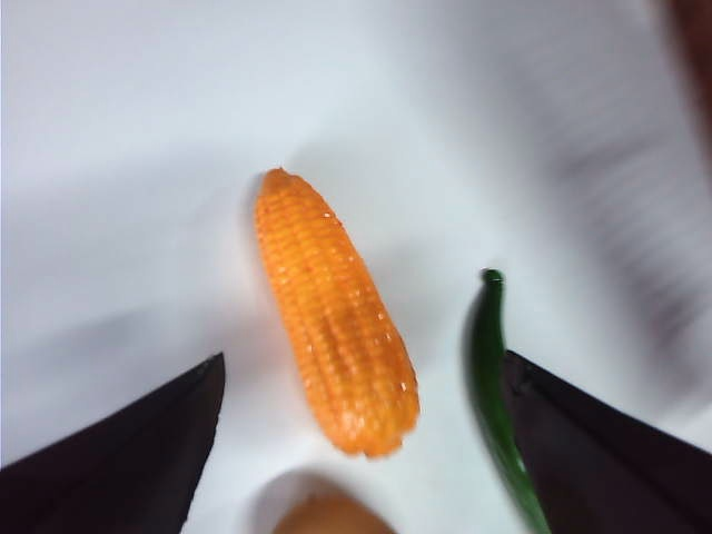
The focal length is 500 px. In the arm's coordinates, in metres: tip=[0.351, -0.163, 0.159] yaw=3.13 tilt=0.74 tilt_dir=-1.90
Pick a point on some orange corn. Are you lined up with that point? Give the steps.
Orange corn: pixel (357, 373)
Going straight down, the gripper lands at: (311, 396)
Gap right in the picture ~ 0.015 m
Gap up in the picture ~ 0.008 m
Picture right, in the arm's axes = (cos(yaw), sin(yaw)) = (cos(3.13), sin(3.13)) = (-1.000, 0.012)
Picture up, in the arm's axes = (-sin(yaw), cos(yaw)) = (-0.012, -1.000)
Move = gap right * picture right + gap up * picture up = 0.015 * (-1.000, 0.012) + 0.008 * (-0.012, -1.000) = (-0.015, -0.008) m
Target = tip + move = (0.351, -0.163) + (-0.015, -0.008) = (0.336, -0.171) m
Distance to move = sqrt((-0.015)**2 + (-0.008)**2) = 0.017 m
Lined up (within 0.02 m)? 0.017 < 0.02, so yes
